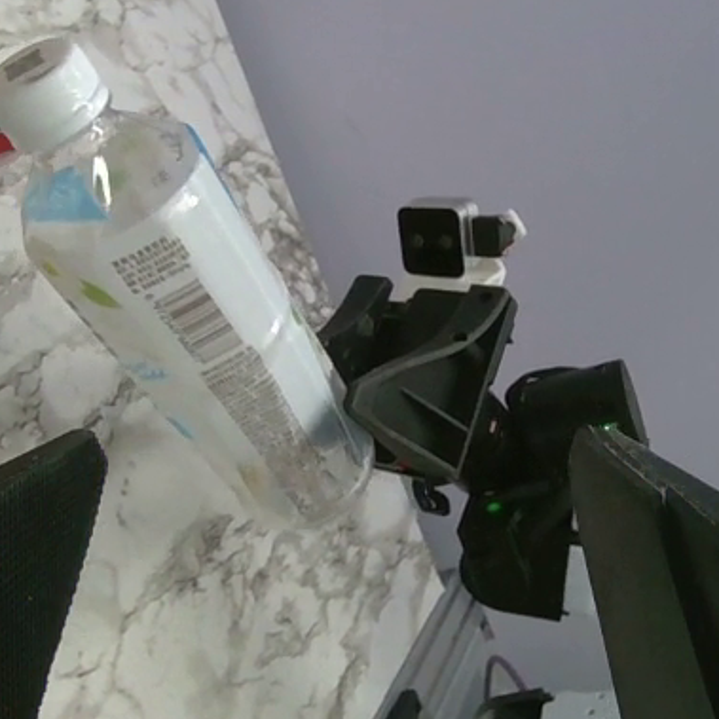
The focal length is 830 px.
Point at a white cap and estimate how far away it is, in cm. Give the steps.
Location: (44, 93)
Edges: (18, 53), (72, 135)
Apparent size = √((72 - 18)² + (135 - 53)²) = 98 px
True size ≈ 2.6 cm
Depth = focal length · true size / apparent size = 830 · 2.6 / 98 = 22.0 cm
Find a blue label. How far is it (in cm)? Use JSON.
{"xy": [61, 200], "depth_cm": 23.4}
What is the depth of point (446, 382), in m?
0.392
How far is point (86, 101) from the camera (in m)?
0.224
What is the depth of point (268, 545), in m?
0.605
